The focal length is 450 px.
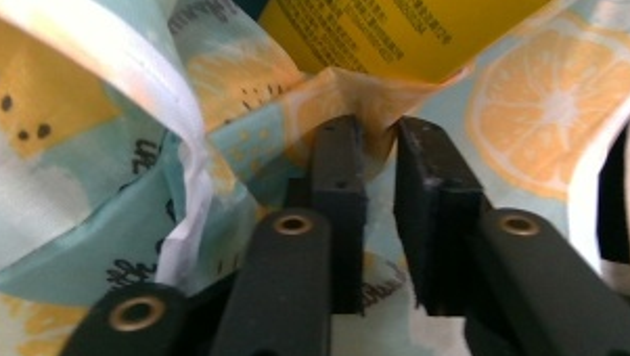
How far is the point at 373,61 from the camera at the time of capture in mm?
91

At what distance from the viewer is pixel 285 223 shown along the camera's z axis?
71 millimetres

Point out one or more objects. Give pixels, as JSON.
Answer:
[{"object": "cloth", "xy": [538, 107]}]

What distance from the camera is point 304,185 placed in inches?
3.44

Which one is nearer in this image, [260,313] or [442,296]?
[260,313]

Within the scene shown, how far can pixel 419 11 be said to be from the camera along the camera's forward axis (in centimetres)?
7.8

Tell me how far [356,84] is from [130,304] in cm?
5.4

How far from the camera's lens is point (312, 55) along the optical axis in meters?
0.092

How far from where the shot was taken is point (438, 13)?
76mm

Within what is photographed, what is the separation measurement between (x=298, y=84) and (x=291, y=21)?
0.76 inches

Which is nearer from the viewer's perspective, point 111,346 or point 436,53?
point 111,346

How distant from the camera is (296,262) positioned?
6.2 cm

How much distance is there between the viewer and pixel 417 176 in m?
0.081

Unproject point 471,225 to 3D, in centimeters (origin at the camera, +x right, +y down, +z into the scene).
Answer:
(2.6, 0.8, 7.6)

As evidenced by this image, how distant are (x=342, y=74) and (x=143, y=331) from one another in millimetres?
57

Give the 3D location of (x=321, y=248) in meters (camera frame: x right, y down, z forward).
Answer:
(0.001, 0.010, 0.065)

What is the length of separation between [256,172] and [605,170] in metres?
0.232

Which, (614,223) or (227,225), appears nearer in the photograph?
(227,225)
